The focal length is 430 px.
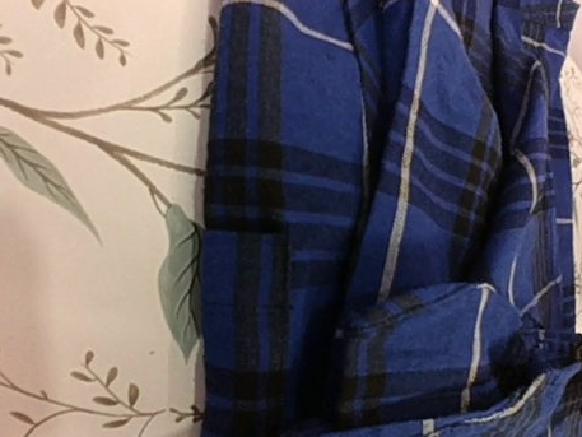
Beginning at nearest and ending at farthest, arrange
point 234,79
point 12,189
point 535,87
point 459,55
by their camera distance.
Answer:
point 12,189, point 234,79, point 459,55, point 535,87

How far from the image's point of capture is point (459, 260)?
0.502 feet

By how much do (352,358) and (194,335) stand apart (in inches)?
1.66

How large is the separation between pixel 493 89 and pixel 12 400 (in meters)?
0.243

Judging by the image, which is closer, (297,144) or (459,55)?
(297,144)

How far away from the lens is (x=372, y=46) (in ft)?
0.482

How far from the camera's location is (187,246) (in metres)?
0.114

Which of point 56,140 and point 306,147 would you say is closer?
point 56,140

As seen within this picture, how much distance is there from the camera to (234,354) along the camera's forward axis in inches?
4.06

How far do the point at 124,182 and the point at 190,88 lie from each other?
0.111ft

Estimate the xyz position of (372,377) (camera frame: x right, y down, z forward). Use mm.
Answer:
(22, 42, 109)

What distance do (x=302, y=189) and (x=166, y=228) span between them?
0.038 metres

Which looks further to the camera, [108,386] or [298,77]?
[298,77]

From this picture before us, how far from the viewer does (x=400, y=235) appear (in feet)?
0.430

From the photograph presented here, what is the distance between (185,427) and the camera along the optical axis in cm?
10.6

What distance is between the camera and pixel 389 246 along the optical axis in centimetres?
12.9

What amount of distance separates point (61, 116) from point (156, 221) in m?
0.037

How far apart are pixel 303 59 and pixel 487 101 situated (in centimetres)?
8.5

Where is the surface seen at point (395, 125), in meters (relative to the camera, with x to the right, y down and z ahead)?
(0.033, -0.030, 0.134)

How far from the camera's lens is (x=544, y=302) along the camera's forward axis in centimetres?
20.8

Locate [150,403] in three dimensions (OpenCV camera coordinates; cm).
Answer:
(-3.7, 4.8, 10.2)

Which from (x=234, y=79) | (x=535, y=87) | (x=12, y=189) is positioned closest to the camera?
(x=12, y=189)

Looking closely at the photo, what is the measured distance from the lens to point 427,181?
143 millimetres
